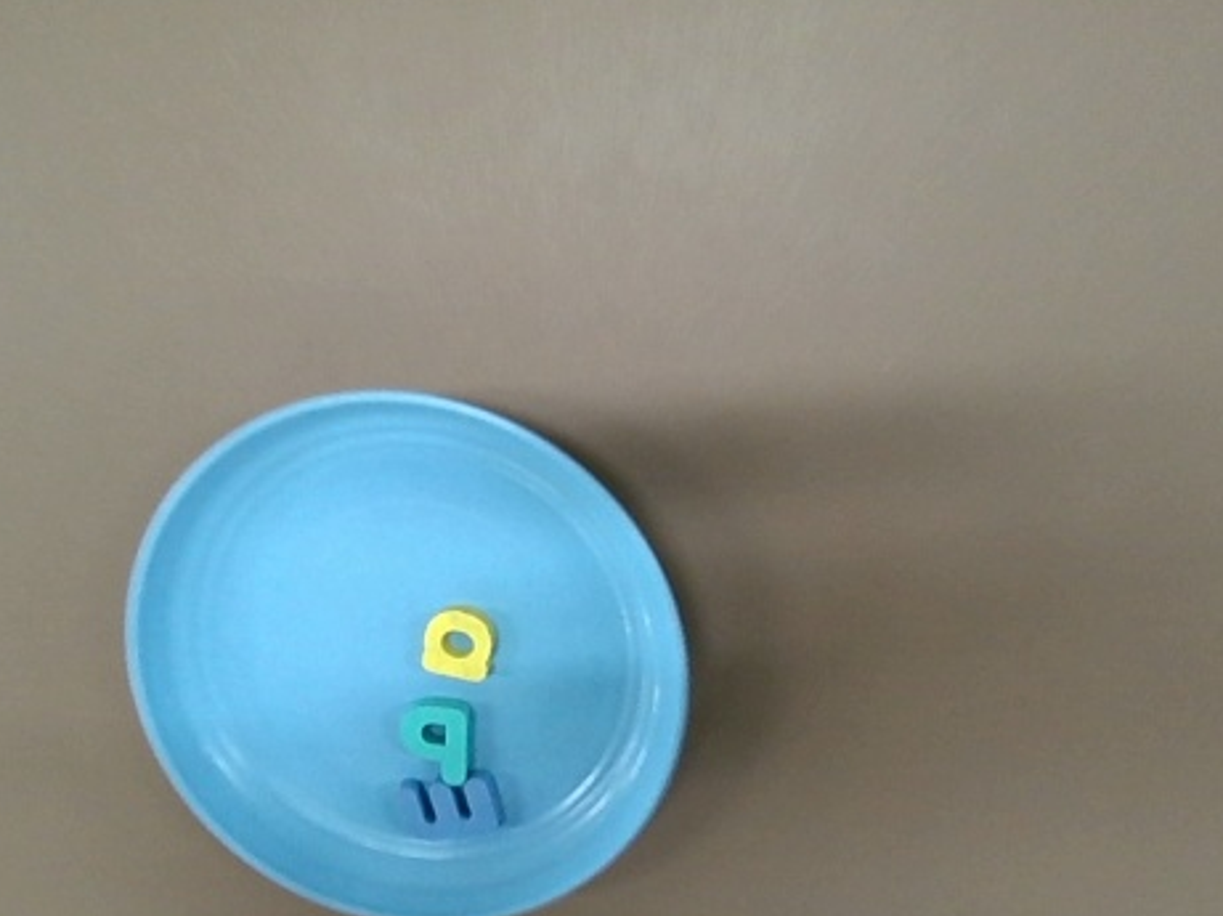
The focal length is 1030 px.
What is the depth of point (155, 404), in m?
0.36
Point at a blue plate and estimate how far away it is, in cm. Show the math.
Location: (359, 513)
Opposite edges: (204, 456), (609, 862)
Size in the image = sqrt((609 - 204)^2 + (862 - 456)^2) = 573 px
Real size: about 19.6 cm
Distance = focal length * real size / size in the image = 1030 * 19.6 / 573 = 35.2 cm
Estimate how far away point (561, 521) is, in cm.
34.3
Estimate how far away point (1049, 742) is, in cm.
36.1
